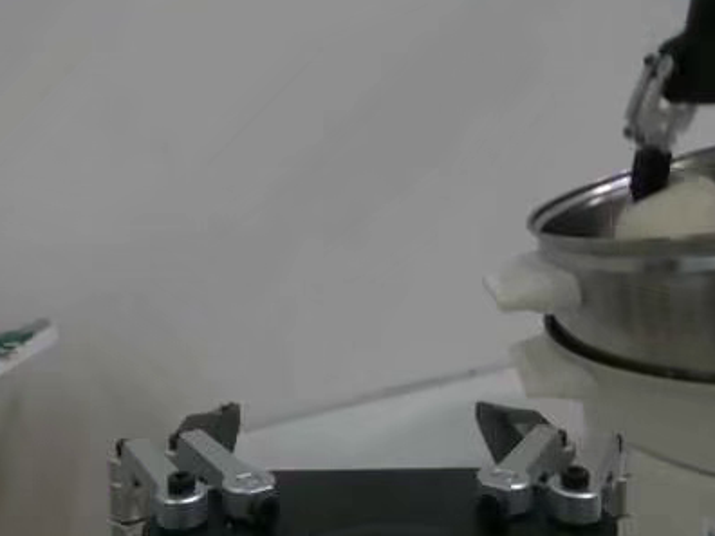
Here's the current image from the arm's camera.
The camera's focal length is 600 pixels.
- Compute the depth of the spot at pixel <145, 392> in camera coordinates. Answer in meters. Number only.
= 0.759
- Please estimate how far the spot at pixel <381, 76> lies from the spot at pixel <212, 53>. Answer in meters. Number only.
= 0.194
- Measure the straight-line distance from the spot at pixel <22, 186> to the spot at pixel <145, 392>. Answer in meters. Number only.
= 0.300
